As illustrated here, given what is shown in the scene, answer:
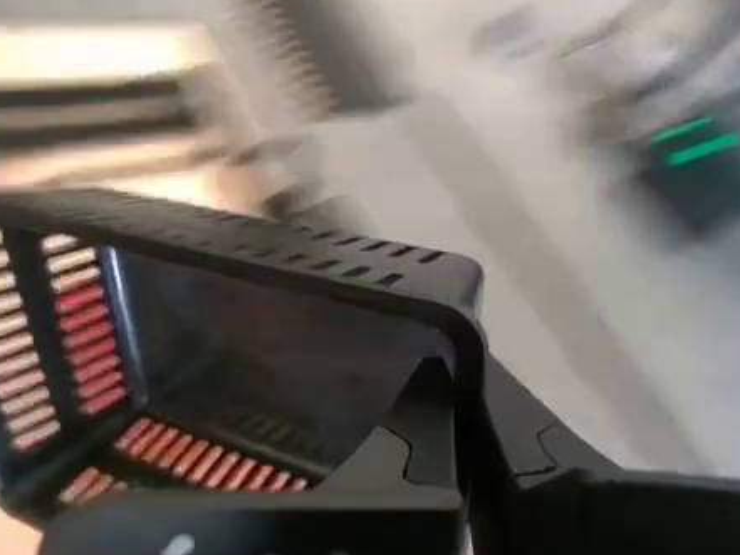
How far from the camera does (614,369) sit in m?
1.98

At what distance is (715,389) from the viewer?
2.14m

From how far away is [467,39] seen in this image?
2951 millimetres

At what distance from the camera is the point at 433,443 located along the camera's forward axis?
0.224ft

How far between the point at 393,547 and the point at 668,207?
3064 millimetres

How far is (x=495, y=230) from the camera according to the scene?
215.8 centimetres

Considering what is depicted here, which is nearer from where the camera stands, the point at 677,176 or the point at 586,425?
the point at 586,425

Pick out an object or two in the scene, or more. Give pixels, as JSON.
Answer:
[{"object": "held basket", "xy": [166, 352]}]

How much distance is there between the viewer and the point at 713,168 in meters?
2.61

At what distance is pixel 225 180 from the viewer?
64.1 centimetres

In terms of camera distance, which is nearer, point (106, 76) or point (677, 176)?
point (106, 76)

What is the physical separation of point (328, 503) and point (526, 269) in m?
2.16

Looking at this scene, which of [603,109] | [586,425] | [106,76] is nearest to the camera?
[106,76]

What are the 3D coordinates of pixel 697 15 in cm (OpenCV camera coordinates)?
(184.0, -147.2, 298.0)

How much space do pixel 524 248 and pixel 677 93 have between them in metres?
1.64

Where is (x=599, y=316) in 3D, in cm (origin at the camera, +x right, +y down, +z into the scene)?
(91.3, 15.4, 211.5)

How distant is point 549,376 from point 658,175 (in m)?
1.47

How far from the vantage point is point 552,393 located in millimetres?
1796
